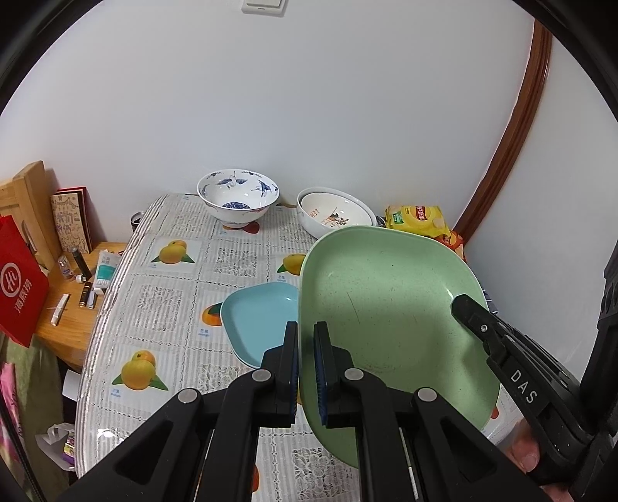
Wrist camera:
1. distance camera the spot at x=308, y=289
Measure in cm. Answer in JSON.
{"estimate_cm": 13.9}
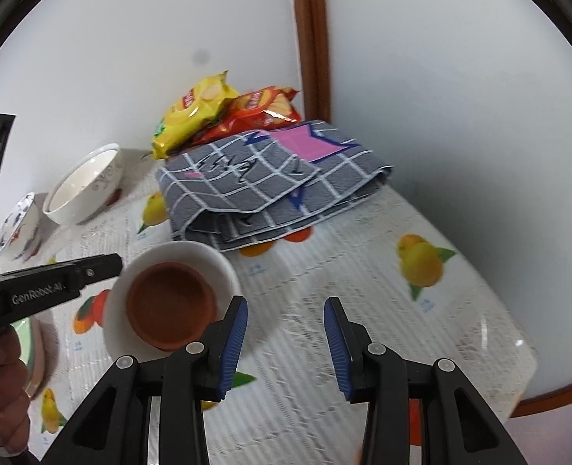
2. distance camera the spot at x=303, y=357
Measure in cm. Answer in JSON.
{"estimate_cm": 17.5}
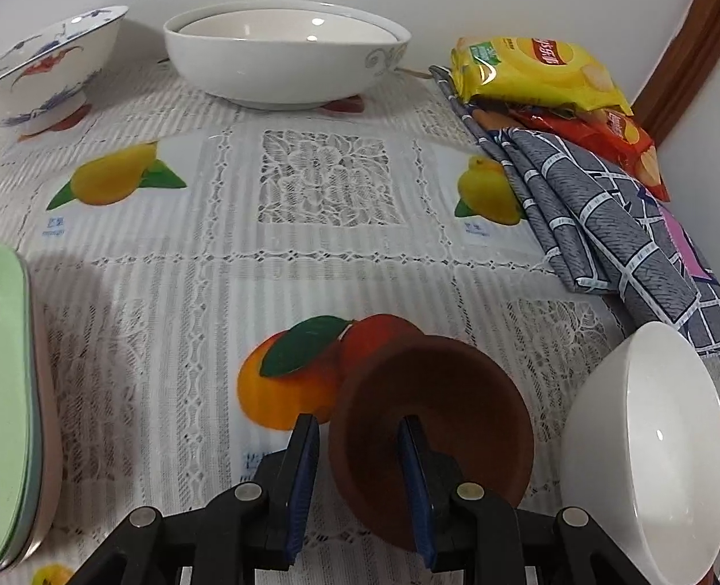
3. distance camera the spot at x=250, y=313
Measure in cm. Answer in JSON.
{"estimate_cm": 14.0}
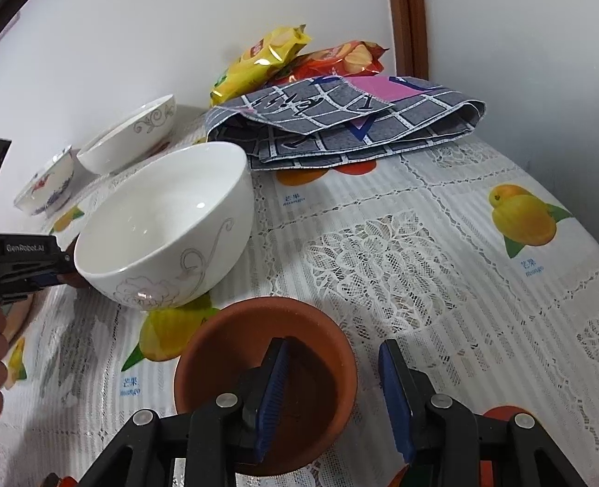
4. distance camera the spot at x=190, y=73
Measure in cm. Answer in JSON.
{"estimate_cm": 45.0}
